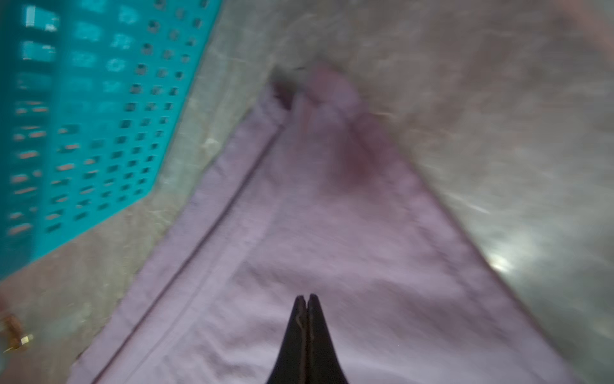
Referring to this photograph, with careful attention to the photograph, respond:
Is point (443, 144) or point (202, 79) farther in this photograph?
point (202, 79)

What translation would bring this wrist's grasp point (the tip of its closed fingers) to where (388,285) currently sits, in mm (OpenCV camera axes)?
(53, 6, 39)

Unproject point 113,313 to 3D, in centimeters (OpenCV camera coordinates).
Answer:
(-23.7, 14.8, 26.9)

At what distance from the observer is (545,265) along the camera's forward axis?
106 mm

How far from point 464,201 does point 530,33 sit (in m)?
0.073

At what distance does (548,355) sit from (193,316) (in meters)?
0.254

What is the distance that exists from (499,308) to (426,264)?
40 mm

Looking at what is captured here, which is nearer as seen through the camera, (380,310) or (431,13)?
(431,13)

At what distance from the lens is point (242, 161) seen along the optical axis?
0.517 ft

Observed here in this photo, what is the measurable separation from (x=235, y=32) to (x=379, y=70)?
97 mm

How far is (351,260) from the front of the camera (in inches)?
5.49

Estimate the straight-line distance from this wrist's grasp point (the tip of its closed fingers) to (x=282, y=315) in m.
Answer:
0.086

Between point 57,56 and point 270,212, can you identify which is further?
point 270,212

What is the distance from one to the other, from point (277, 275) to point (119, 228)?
0.191m

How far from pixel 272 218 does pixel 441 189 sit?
0.348 ft

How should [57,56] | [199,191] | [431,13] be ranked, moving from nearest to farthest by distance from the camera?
1. [57,56]
2. [431,13]
3. [199,191]

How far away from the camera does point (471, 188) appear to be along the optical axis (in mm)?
111

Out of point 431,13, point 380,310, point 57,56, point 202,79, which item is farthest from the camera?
point 202,79

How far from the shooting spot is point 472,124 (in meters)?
0.106

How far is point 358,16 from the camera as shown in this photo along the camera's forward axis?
0.115m

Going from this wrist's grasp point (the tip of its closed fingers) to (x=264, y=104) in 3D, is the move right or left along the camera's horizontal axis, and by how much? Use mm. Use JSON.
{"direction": "left", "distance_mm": 24}

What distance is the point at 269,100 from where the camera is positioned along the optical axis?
14.2cm

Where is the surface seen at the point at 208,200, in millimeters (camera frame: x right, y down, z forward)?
(-77, 10, 176)

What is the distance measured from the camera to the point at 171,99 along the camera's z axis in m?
0.146

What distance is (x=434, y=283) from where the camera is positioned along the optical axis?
124 mm

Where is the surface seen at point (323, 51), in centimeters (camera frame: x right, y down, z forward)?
(1.2, -7.3, 12.5)

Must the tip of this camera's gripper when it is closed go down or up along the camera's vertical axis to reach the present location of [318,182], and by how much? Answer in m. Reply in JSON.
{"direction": "up", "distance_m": 0.053}
